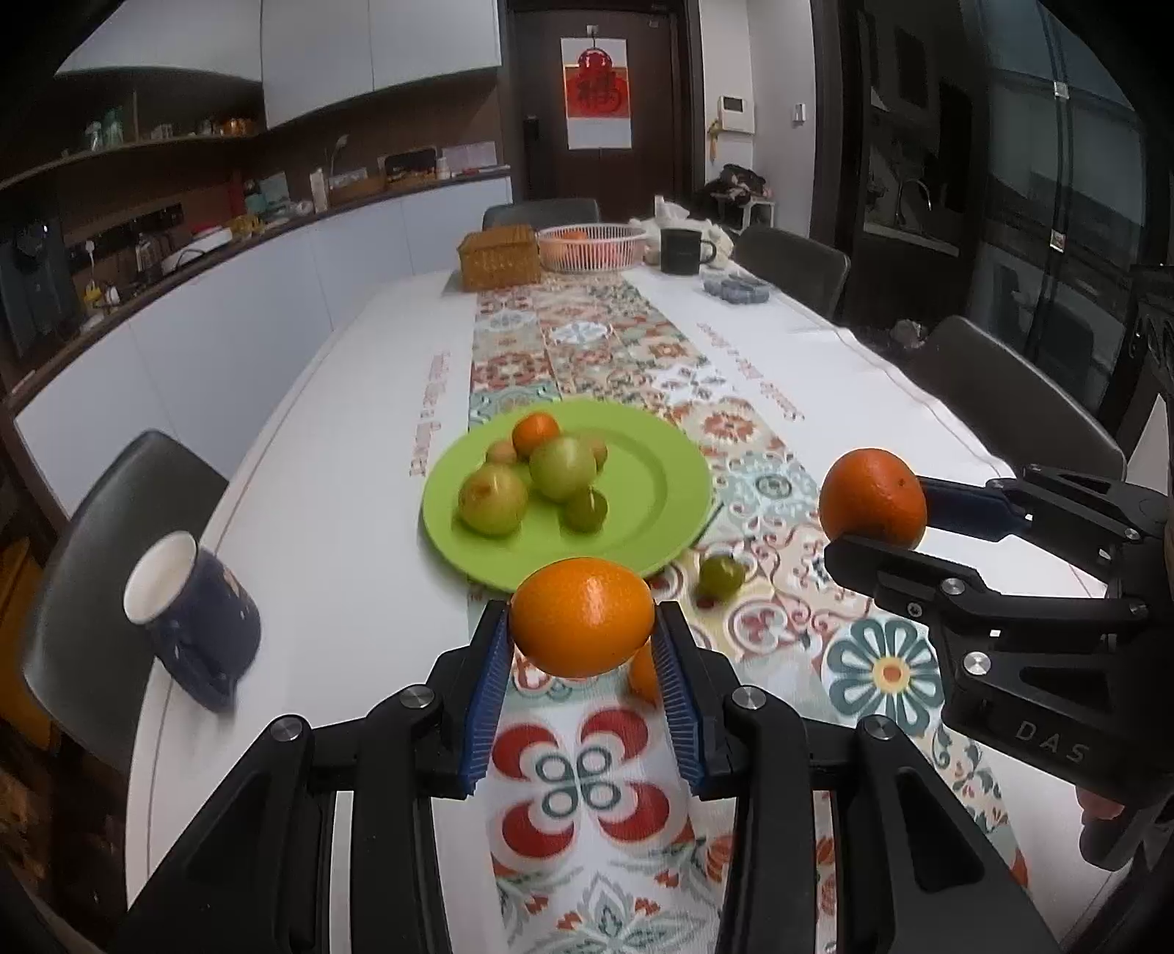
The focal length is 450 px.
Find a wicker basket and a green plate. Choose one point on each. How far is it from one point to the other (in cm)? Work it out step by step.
Wicker basket: pixel (499, 256), depth: about 78.2 cm
Green plate: pixel (654, 478), depth: about 35.7 cm
Difference across the image: about 50.7 cm
Depth difference = 78.2 - 35.7 = 42.5 cm
Total distance = sqrt(difference across the image^2 + depth difference^2) = sqrt(50.7^2 + 42.5^2) = 66.2 cm
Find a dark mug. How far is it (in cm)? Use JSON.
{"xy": [202, 621], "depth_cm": 20.1}
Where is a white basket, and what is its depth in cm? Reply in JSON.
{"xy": [596, 246], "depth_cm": 83.5}
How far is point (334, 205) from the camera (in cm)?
143.7
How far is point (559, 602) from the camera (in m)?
0.103
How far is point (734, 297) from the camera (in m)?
0.694
